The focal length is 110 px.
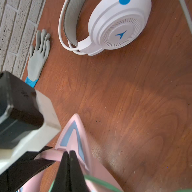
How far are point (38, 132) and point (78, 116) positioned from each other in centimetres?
5.4

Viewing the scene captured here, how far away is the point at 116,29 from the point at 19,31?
1.507 feet

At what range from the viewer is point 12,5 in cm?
36.4

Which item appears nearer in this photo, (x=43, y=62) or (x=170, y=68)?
(x=170, y=68)

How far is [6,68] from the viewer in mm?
438

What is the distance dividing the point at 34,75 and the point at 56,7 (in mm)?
235

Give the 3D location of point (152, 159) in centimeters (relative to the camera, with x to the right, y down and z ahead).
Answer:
(9.0, 9.9, 21.6)

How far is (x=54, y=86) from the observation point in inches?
13.24

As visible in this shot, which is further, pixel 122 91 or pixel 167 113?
pixel 122 91

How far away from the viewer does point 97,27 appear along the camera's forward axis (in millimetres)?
183

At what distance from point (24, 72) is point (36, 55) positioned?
124 mm

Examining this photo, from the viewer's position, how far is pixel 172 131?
20.9cm

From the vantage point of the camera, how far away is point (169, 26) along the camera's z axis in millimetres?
222

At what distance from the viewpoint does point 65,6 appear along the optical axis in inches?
10.89

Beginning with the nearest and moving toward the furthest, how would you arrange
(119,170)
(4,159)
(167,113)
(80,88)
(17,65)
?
(4,159)
(167,113)
(119,170)
(80,88)
(17,65)

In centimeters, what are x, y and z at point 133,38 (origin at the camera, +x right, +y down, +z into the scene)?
(6.4, -9.8, 22.2)

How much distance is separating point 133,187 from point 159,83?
178mm

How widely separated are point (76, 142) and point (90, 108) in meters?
0.165

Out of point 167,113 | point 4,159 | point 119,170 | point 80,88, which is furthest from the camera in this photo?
point 80,88

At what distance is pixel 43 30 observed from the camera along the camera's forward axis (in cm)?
35.1

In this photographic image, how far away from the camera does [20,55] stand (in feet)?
1.517

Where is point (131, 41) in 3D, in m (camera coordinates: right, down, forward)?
(0.062, -0.095, 0.228)
